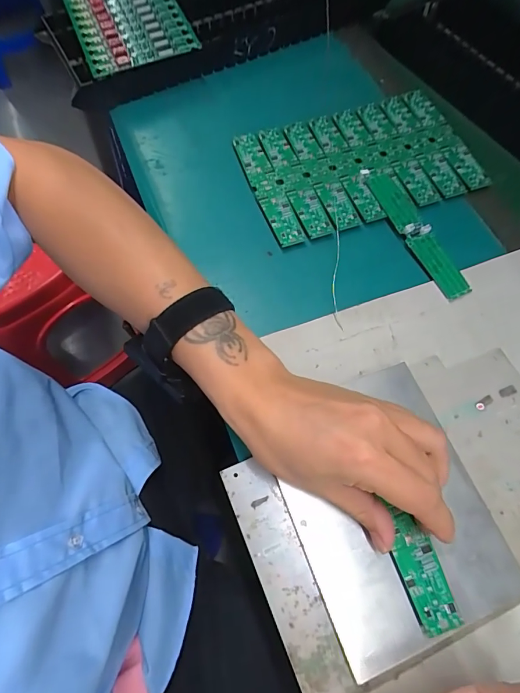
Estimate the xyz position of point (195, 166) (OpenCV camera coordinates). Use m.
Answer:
(-0.067, -0.187, 0.401)

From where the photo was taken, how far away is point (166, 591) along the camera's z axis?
392 millimetres

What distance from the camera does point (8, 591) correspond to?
24.5cm

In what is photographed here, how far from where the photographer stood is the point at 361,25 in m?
0.501

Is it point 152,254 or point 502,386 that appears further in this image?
point 502,386

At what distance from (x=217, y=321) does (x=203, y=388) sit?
0.045m

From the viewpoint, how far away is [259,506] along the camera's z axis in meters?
0.276

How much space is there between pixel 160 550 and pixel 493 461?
32.5 centimetres

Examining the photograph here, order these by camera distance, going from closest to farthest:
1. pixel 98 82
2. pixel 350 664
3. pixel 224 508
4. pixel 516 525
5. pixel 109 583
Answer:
pixel 350 664, pixel 516 525, pixel 109 583, pixel 98 82, pixel 224 508

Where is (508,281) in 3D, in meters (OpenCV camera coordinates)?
(0.223, -0.058, 0.346)

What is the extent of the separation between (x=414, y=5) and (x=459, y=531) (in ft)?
2.012

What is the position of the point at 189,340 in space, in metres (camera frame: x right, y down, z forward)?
(-0.046, -0.004, 0.253)

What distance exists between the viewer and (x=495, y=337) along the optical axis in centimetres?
32.9

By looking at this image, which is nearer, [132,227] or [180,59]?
[132,227]

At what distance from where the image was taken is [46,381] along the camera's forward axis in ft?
1.112

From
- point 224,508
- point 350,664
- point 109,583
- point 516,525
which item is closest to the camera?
point 350,664

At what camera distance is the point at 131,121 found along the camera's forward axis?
43.6 centimetres

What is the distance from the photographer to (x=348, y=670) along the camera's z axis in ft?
0.786

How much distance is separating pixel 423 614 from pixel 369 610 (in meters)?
0.033

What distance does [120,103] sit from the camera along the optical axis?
0.435m

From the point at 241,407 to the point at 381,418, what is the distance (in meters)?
0.085

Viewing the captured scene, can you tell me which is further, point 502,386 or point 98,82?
point 98,82
